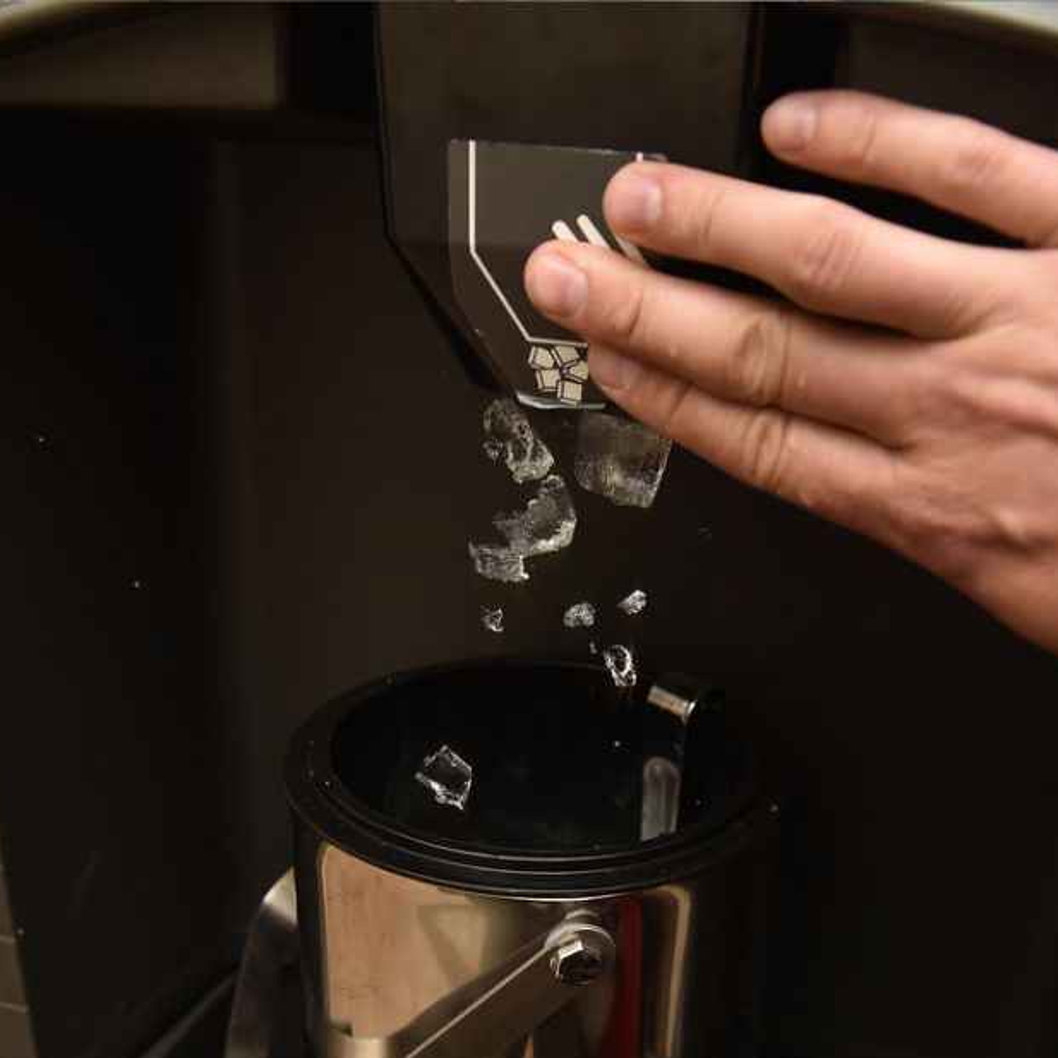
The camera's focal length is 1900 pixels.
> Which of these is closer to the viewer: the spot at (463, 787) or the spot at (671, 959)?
It's the spot at (671, 959).
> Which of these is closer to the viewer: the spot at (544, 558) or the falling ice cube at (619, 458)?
It's the falling ice cube at (619, 458).
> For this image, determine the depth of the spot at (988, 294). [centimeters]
Somewhere near 32.2 centimetres.
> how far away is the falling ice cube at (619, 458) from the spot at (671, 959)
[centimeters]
Just about 12.0 centimetres.
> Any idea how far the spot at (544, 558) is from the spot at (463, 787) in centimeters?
7.1 centimetres or so.
